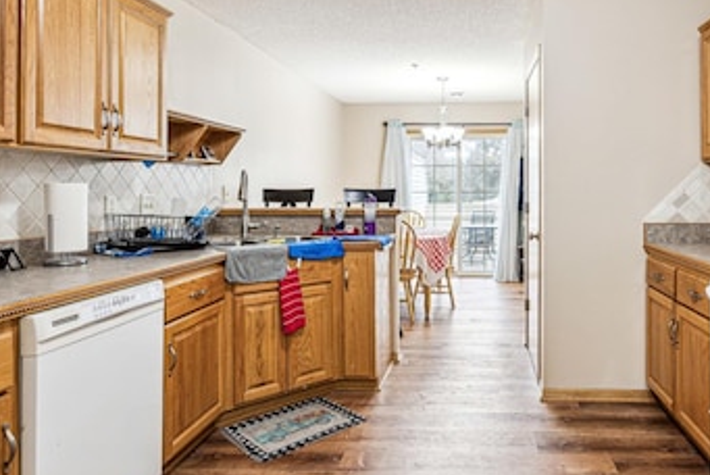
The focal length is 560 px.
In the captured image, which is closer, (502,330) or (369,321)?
(369,321)

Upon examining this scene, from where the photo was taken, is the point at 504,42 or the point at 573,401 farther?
the point at 504,42

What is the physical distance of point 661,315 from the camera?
2.68 metres

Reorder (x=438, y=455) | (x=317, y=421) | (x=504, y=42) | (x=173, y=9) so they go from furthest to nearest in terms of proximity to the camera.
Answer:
(x=504, y=42) > (x=173, y=9) > (x=317, y=421) > (x=438, y=455)

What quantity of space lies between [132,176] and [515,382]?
8.25 ft

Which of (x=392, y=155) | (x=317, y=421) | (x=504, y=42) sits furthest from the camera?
(x=392, y=155)

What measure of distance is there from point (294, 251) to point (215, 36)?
6.07 feet

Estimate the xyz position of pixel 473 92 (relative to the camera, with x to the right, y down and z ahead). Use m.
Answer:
(1.47, -1.76, 6.55)

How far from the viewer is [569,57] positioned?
9.68 feet

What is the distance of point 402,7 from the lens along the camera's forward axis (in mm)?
3608

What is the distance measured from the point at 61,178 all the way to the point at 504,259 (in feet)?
17.9

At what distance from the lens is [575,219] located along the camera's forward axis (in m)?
3.00

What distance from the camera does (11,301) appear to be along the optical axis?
5.56 ft

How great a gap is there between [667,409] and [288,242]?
226 cm

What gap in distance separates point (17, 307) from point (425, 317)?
12.9ft

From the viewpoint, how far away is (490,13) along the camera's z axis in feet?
11.9

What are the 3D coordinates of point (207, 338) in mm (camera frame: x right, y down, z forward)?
(-633, 445, 2710)

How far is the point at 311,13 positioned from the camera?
384 centimetres

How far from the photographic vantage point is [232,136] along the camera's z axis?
4164mm

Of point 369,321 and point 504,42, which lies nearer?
point 369,321

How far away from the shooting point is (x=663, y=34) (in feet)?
9.33

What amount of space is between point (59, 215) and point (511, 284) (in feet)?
18.3

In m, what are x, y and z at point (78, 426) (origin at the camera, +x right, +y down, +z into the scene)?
(-0.80, 0.56, 1.88)
